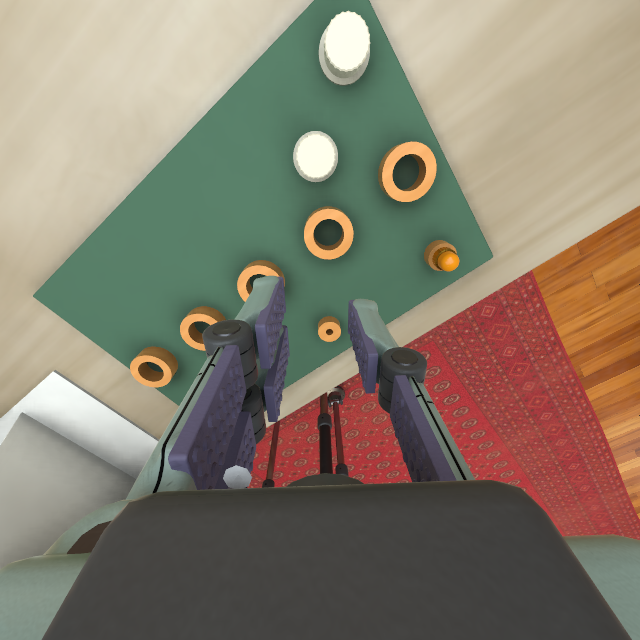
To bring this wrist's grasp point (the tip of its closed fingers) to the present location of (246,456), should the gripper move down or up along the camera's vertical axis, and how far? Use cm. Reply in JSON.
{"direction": "down", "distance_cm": 3.6}

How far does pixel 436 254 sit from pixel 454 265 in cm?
1.9

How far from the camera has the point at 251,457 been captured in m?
0.096

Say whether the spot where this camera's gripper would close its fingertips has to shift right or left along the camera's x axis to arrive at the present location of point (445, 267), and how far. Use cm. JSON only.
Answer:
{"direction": "right", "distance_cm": 10.2}

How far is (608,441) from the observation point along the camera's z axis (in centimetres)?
158.1

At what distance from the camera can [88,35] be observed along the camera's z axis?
19.7 cm

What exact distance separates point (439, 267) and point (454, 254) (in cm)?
1.6

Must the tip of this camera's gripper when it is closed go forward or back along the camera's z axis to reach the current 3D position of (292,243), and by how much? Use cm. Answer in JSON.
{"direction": "forward", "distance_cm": 12.4}

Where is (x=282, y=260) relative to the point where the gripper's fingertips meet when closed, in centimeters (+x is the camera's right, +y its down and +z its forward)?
(-3.3, -6.0, 13.0)

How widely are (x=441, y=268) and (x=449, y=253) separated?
1.3 centimetres

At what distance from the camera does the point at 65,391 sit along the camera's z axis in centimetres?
33.3

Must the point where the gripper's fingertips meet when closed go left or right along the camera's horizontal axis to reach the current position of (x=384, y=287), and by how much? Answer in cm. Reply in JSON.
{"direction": "right", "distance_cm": 6.1}

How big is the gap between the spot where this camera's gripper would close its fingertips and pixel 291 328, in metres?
0.165

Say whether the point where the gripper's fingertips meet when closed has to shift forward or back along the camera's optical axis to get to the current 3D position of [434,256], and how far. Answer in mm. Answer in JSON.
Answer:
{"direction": "forward", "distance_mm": 115}

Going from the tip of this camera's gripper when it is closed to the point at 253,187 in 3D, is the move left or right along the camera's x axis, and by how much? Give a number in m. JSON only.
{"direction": "left", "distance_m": 0.052}

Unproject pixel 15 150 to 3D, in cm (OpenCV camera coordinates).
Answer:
(-23.4, -13.0, 22.7)

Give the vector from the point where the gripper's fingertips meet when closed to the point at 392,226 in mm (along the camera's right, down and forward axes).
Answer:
(63, -86, 119)

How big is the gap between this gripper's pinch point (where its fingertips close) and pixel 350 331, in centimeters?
1.7

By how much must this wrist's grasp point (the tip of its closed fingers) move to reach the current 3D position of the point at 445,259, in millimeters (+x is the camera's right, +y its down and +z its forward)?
(101, -55, 103)

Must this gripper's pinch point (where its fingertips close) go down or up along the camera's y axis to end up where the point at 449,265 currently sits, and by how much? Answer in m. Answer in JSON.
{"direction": "up", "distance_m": 0.050}
